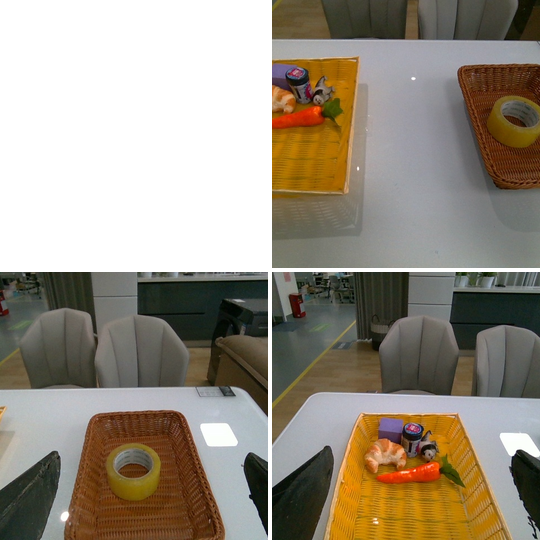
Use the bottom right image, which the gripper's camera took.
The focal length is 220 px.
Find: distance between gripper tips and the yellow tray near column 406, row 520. 36.5 centimeters
